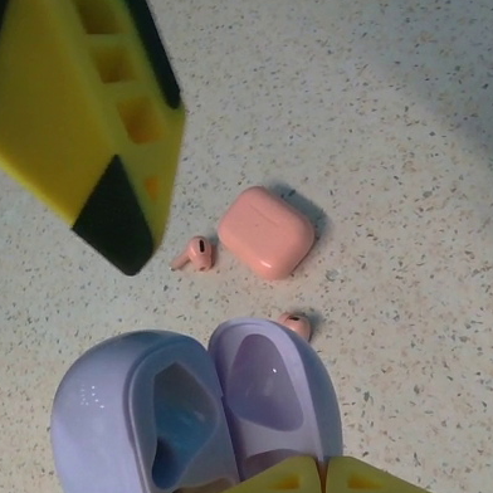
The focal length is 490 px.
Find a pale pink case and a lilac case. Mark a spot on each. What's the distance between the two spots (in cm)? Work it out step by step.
Pale pink case: at (260, 229), depth: about 28.9 cm
Lilac case: at (146, 445), depth: about 7.5 cm
Difference across the image: about 6.4 cm
Depth difference = 28.9 - 7.5 = 21.4 cm
Straight-line distance = sqrt(difference across the image^2 + depth difference^2) = sqrt(6.4^2 + 21.4^2) = 22.3 cm
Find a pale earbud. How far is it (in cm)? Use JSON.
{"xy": [199, 248], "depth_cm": 31.1}
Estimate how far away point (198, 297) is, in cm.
31.6
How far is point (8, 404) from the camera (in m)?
0.350
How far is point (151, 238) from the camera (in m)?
0.107
